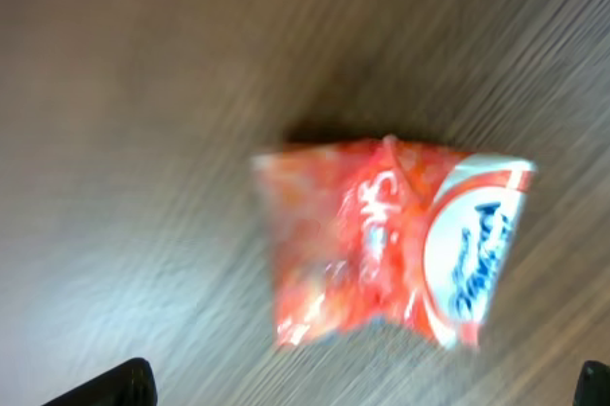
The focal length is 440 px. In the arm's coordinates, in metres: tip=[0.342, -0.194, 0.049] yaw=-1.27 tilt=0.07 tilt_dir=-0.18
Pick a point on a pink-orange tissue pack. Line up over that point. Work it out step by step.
Pink-orange tissue pack: pixel (393, 210)
Going straight down, the gripper lands at: (361, 311)
Offset right in the image ≈ 0.009 m
Offset up in the image ≈ 0.028 m
Image right, in the arm's axes = (cos(yaw), sin(yaw)) = (cos(-1.27), sin(-1.27)) = (0.296, -0.955)
Image up, in the arm's axes = (-sin(yaw), cos(yaw)) = (0.955, 0.296)
Move = offset right × image right + offset up × image up = 0.009 × (0.296, -0.955) + 0.028 × (0.955, 0.296) = (0.029, 0.000) m
New position = tip + move = (0.342, -0.194) + (0.029, 0.000) = (0.371, -0.194) m
Distance to move = √(0.029² + 0.000²) = 0.029 m
Lined up to begin with (within 0.02 m)? 0.029 ≥ 0.02, so no
